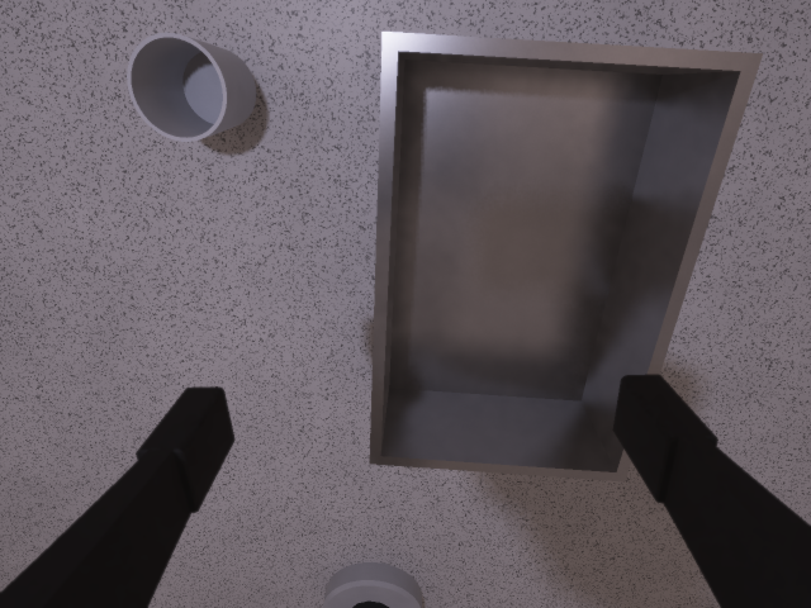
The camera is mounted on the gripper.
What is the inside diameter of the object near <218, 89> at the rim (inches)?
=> Around 1.7 inches
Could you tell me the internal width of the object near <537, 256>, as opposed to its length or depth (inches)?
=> Around 5.4 inches
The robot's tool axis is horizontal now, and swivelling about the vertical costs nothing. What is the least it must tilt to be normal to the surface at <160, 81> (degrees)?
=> Around 3 deg
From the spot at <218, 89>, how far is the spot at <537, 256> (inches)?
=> Around 8.3 inches
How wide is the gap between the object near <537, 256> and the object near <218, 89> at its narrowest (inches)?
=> Around 2.9 inches
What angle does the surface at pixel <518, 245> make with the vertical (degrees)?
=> Around 90 deg
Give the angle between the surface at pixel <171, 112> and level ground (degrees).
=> Around 87 deg
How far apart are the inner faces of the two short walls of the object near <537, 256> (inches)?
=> Around 8.3 inches
